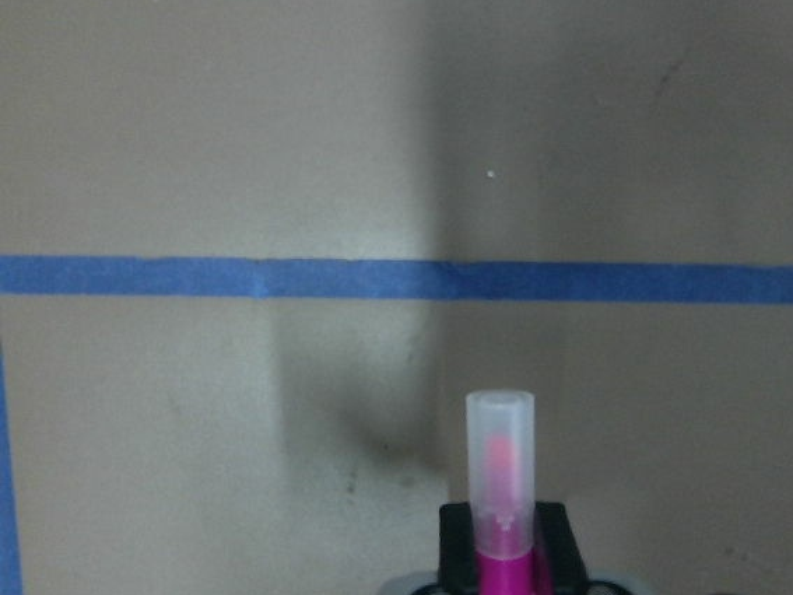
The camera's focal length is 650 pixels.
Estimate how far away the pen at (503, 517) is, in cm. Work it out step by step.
Real size ≈ 1.3 cm
Edge pixels: (472, 518), (531, 517)
Apparent size = sqrt((531 - 472)^2 + (518 - 517)^2) = 59 px
Distance = focal length * real size / apparent size = 650 * 1.3 / 59 = 14.3 cm
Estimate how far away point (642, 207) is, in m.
0.178
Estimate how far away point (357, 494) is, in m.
0.190
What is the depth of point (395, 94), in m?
0.174
